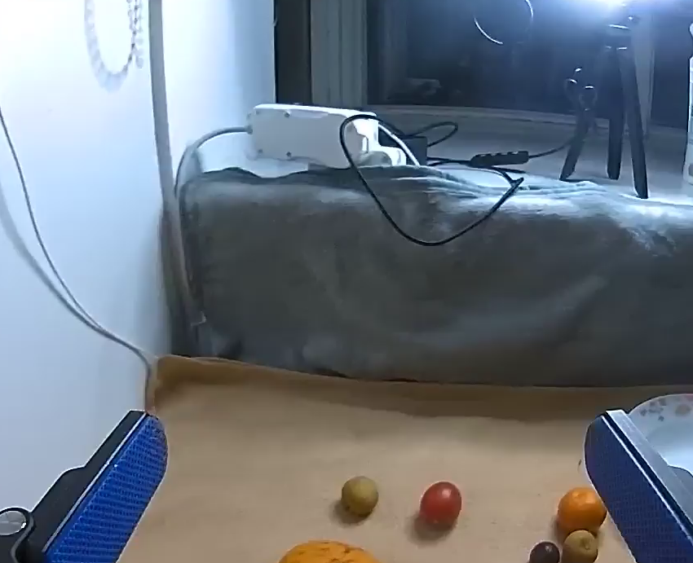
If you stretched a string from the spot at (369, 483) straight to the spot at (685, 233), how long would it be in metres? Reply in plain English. Close to 0.338m.
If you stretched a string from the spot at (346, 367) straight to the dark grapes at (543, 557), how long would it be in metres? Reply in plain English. Close to 0.254m.
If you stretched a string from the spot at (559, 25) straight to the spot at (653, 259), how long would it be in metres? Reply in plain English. Close to 0.863m.
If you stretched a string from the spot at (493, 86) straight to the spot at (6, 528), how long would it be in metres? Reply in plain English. Close to 1.209m.
